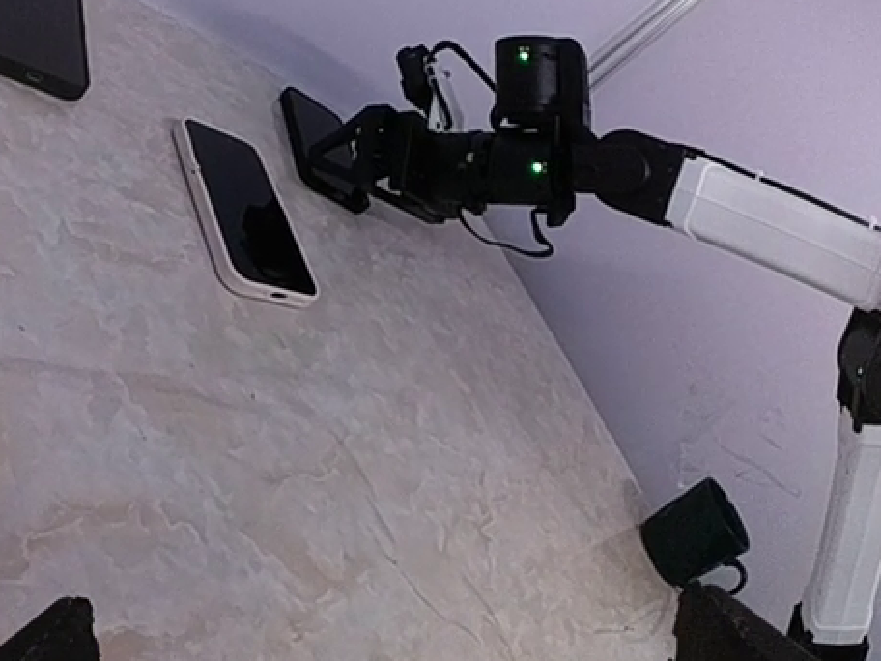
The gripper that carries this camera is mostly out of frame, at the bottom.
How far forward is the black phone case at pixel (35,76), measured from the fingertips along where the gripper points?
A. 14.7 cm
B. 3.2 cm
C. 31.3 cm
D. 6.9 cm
C
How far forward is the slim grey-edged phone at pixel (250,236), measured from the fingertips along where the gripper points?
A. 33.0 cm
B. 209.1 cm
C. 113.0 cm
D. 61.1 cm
A
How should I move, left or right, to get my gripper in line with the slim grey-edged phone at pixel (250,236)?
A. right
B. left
B
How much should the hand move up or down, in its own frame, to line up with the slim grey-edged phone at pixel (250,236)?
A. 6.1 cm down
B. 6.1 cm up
A
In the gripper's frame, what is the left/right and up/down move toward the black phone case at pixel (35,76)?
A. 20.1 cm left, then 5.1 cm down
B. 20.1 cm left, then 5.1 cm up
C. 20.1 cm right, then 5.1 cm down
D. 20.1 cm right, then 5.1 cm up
B
